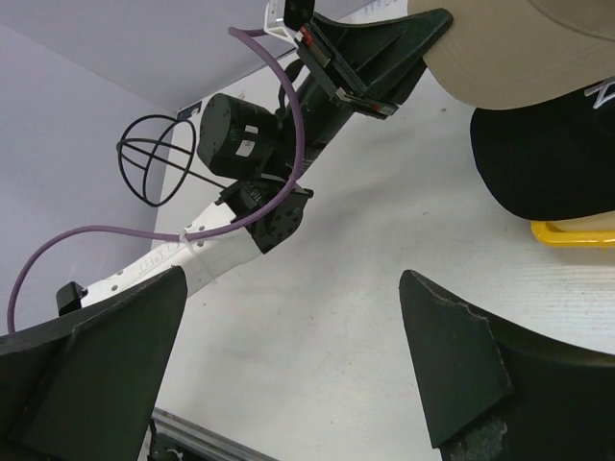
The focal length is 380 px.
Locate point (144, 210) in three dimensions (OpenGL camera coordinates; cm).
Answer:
(-41.3, 6.4, -95.0)

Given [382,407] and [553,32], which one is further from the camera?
[382,407]

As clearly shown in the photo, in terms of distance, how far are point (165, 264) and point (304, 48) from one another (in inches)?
9.72

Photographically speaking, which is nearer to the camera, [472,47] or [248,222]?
[472,47]

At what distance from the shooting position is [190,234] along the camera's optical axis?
0.390 m

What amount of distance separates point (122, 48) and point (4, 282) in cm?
53.7

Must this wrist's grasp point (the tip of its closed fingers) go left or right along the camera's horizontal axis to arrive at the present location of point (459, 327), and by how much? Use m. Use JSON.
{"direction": "right", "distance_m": 0.044}

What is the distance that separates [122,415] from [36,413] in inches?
1.37

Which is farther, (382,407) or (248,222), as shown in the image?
(382,407)

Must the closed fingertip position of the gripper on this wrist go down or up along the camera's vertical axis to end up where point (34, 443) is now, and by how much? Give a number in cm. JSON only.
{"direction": "down", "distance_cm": 2.2}

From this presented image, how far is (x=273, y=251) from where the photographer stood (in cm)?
63.4

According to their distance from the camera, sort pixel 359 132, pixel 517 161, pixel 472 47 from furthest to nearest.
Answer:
pixel 359 132 → pixel 517 161 → pixel 472 47

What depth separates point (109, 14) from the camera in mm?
712

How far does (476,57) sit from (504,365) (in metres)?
0.276

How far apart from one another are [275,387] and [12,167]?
681mm

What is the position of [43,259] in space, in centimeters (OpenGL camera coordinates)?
(-55.4, -5.0, -78.2)

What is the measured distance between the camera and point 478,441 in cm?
8.2

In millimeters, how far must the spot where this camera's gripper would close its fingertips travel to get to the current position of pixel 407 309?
46

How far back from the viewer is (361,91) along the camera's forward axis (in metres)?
0.314

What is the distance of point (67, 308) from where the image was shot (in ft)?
1.237

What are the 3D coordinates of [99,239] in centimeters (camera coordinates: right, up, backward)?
(-48.3, -0.8, -86.7)

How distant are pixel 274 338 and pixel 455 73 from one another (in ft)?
1.461

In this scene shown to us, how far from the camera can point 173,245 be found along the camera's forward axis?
0.392m

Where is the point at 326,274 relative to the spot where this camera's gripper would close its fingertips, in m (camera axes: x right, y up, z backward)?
(0.033, -0.039, -0.404)

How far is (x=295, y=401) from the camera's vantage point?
1.753 feet

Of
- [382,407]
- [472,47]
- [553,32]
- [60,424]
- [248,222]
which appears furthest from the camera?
[382,407]

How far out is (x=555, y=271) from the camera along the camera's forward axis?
37.2 cm
